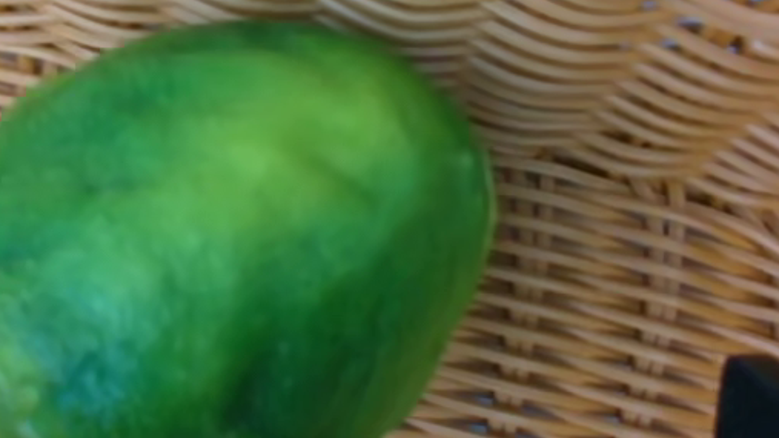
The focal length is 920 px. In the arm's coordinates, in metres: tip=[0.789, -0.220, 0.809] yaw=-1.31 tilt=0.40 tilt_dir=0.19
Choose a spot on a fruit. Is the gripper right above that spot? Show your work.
Fruit: at (214, 262)
Where the gripper would land: (355, 414)
Gap right in the image ≈ -0.017 m
Gap up in the image ≈ 0.022 m
Image right, in the arm's axes = (cos(yaw), sin(yaw)) = (cos(-1.31), sin(-1.31)) = (0.258, -0.966)
Image up, in the arm's axes = (-sin(yaw), cos(yaw)) = (0.966, 0.258)
Move = gap right · image right + gap up · image up = -0.017 · (0.258, -0.966) + 0.022 · (0.966, 0.258) = (0.017, 0.022) m
Target = tip + move = (0.789, -0.220) + (0.017, 0.022) = (0.806, -0.198) m
Distance to move = √(0.017² + 0.022²) = 0.028 m
Lined up (within 0.02 m)? 0.028 ≥ 0.02, so no
